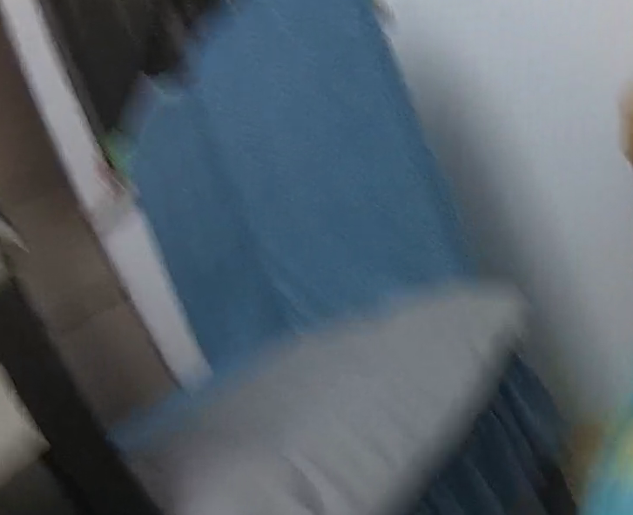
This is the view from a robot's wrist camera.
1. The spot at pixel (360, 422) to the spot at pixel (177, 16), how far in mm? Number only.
1067
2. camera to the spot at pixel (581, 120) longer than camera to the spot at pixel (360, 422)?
yes
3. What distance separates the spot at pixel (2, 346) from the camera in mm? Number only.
423
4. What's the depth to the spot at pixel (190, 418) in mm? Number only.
645
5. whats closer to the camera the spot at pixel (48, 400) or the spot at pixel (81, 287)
spot at pixel (48, 400)
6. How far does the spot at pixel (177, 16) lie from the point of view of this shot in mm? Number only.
1285
